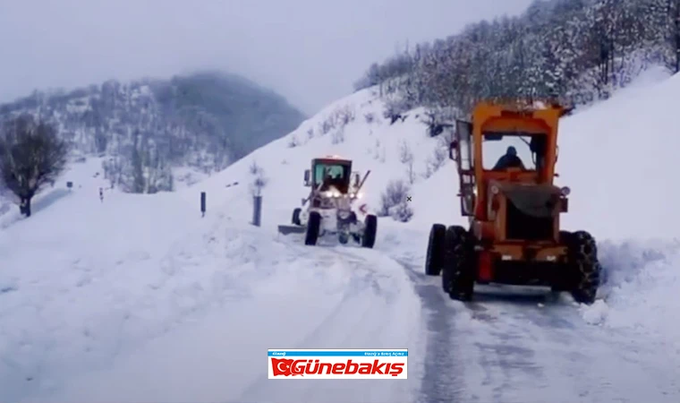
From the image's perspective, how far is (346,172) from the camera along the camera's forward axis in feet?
74.2

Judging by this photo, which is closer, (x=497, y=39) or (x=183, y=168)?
(x=497, y=39)

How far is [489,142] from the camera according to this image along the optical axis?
11.9 meters

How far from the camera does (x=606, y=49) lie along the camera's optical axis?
3925cm

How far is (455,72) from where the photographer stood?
55156 millimetres

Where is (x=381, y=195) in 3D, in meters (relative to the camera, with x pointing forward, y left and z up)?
(38.84, -2.15, 0.30)

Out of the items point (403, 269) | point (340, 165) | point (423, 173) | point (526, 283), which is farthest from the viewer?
point (423, 173)

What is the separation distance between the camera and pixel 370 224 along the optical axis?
20406mm

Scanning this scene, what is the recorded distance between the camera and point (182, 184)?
73562 millimetres

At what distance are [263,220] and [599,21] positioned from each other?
21.5m

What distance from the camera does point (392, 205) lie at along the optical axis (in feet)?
118

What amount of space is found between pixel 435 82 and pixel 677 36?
75.2 feet

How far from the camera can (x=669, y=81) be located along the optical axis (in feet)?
84.4

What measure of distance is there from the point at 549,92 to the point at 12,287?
36232mm

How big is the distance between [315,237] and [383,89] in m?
54.2

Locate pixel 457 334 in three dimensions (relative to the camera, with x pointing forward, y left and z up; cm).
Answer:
(812, -127, -143)

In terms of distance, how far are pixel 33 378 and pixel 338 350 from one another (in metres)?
2.45

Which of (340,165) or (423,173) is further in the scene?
(423,173)

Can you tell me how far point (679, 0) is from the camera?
1414 inches

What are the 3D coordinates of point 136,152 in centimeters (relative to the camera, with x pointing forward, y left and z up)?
(5778, 1564, 375)

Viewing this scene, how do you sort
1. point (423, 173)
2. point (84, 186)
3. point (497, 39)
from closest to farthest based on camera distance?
point (84, 186)
point (423, 173)
point (497, 39)

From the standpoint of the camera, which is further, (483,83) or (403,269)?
(483,83)

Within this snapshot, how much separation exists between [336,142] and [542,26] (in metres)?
19.1
